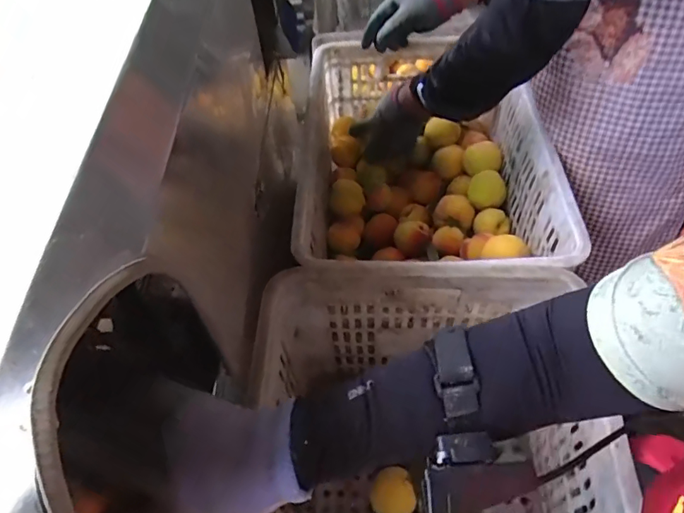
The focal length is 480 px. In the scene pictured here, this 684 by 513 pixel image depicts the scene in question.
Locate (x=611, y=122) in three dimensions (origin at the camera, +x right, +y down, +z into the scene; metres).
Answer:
(0.359, -0.179, 0.646)

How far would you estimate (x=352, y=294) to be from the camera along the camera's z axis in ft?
1.947

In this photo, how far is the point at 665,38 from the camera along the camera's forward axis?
581mm

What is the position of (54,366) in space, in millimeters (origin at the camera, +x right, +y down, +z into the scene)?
(-118, 45, 199)

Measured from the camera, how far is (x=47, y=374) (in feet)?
0.641

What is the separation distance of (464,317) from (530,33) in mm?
352

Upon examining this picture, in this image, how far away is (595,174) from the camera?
699mm

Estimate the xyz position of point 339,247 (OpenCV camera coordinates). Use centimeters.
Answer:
(-0.4, -1.5, 85.7)

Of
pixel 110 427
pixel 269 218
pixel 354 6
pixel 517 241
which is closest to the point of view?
pixel 110 427

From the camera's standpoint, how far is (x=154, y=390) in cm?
31.4

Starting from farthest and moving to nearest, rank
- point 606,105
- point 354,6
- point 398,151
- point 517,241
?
point 354,6 > point 398,151 > point 517,241 > point 606,105

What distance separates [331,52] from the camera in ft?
2.935

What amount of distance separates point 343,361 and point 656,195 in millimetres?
516

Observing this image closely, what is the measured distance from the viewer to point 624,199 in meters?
0.707

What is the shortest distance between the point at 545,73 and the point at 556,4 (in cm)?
17.6

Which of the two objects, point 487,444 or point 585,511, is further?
point 585,511

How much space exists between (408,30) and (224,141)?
0.384 meters

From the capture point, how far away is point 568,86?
67.8 centimetres

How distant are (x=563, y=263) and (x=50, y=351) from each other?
519mm

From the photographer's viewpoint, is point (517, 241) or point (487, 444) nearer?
point (487, 444)

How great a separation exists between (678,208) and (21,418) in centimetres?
83.3

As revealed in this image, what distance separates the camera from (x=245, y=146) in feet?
2.604
